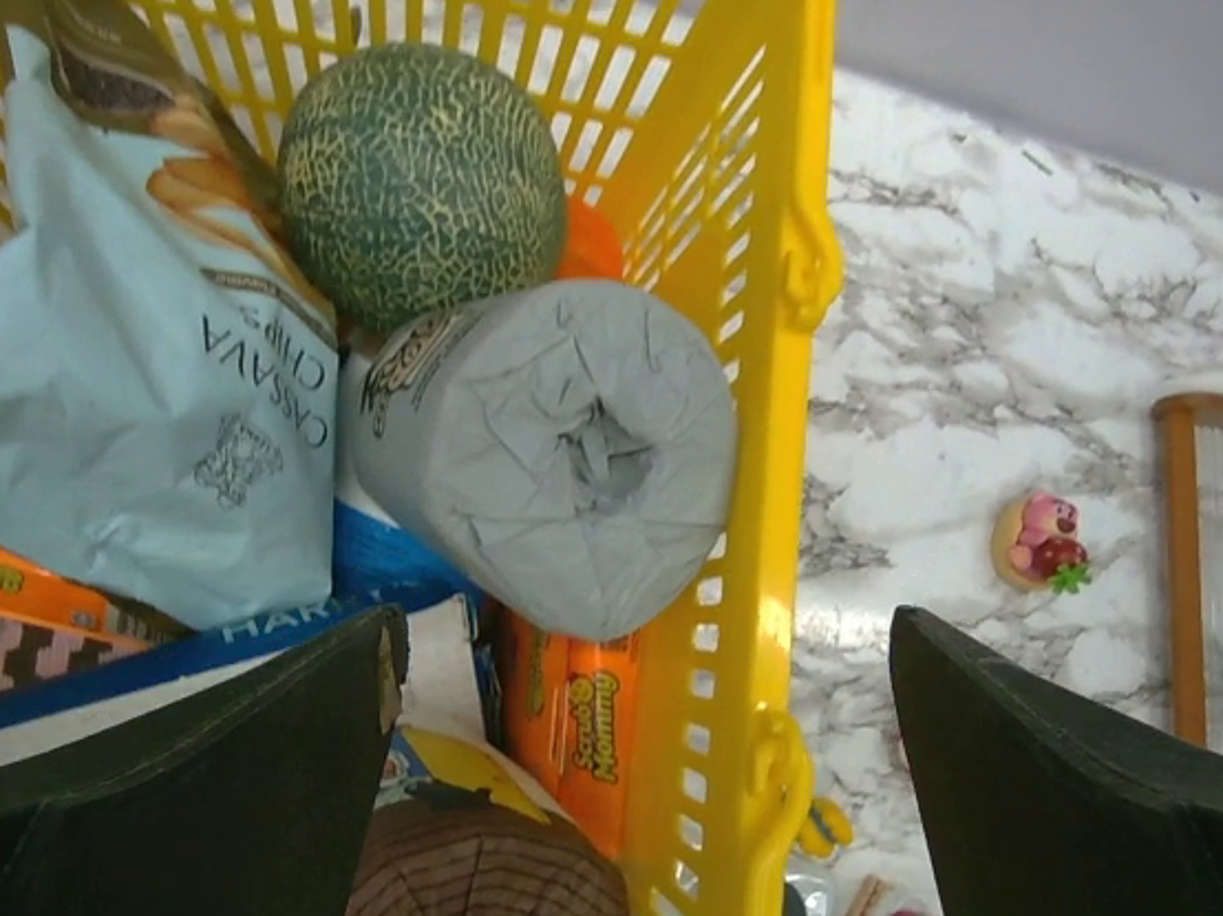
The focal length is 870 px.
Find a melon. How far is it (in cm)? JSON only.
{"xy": [422, 201], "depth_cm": 31.3}
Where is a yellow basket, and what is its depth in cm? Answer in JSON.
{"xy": [683, 91], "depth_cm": 37.3}
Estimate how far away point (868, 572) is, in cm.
54.2
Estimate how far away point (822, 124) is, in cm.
28.7
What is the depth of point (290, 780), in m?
0.11
